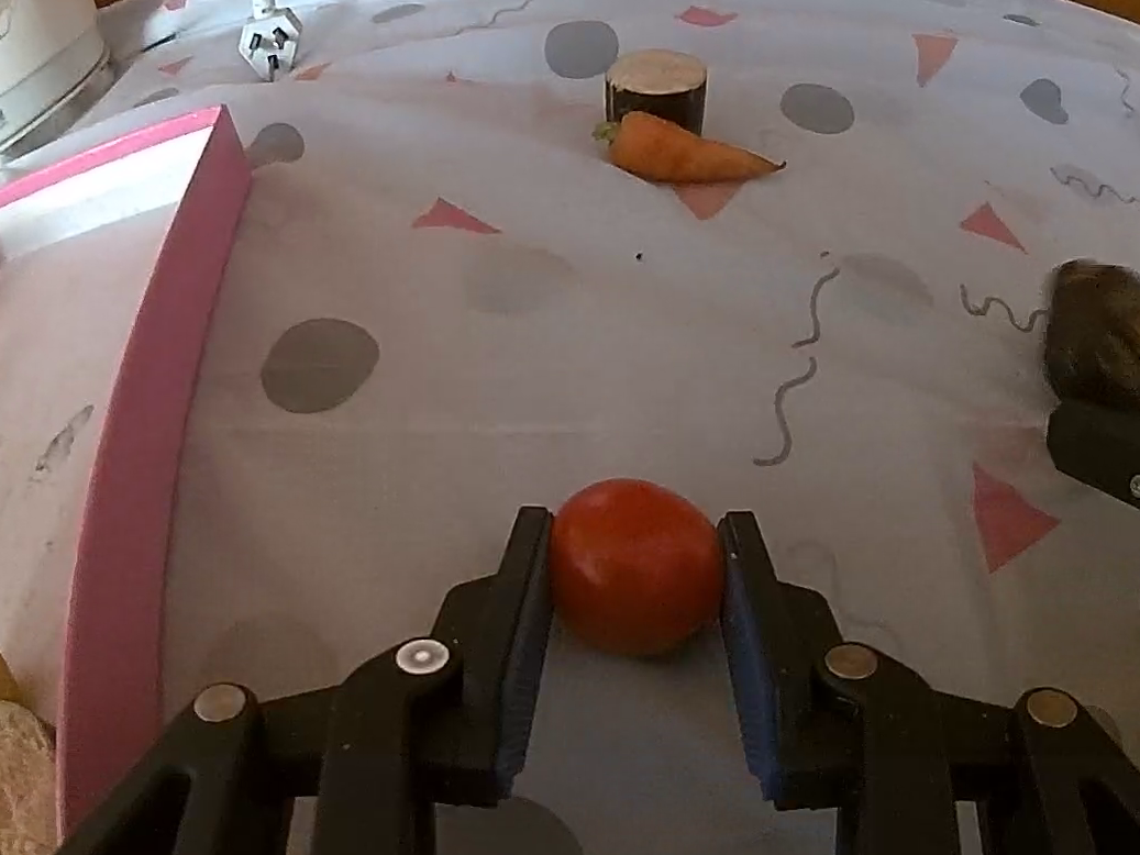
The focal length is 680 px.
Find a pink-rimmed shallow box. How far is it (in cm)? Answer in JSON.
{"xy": [161, 379], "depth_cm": 12.3}
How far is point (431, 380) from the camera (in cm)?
15.1
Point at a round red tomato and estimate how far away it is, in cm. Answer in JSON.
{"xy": [634, 564], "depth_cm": 10.1}
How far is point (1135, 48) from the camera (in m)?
0.374
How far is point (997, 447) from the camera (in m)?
0.146
